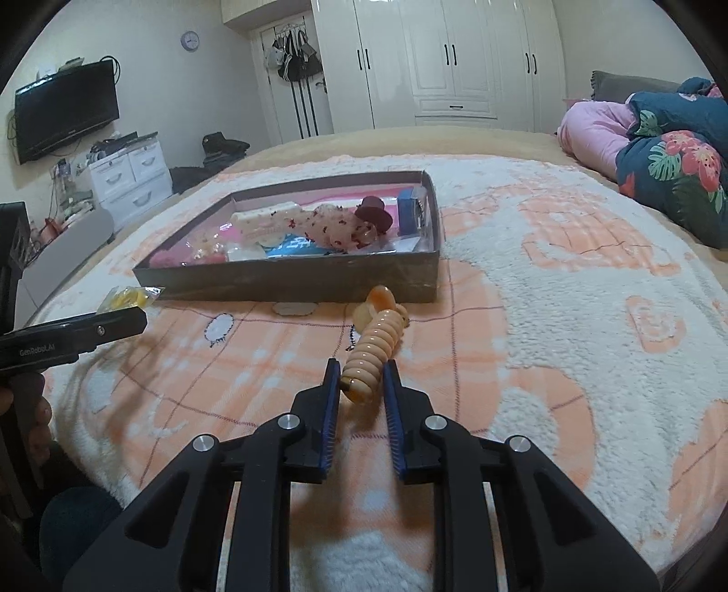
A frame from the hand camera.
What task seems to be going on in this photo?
Small items seem to be getting sorted into or out of an open box with grippers.
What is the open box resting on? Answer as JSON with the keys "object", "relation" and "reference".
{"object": "open box", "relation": "on", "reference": "white-and-orange blanket"}
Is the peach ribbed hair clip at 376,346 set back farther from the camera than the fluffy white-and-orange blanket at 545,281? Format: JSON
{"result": false}
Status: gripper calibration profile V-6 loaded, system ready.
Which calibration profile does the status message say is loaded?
The loaded calibration profile is V-6.
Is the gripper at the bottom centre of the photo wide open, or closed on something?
The gripper is closed on a peach-coloured ribbed object.
